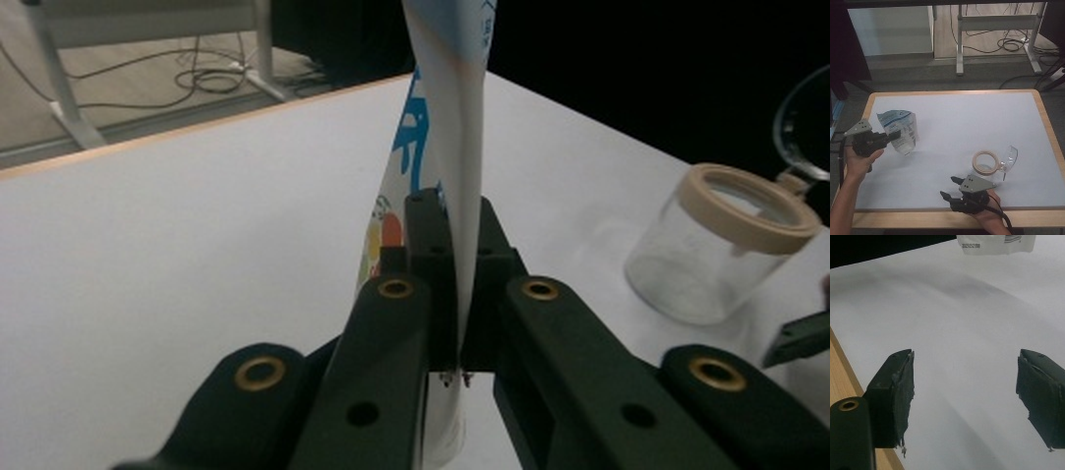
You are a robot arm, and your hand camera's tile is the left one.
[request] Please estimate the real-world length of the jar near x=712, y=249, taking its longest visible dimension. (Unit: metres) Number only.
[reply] 0.118
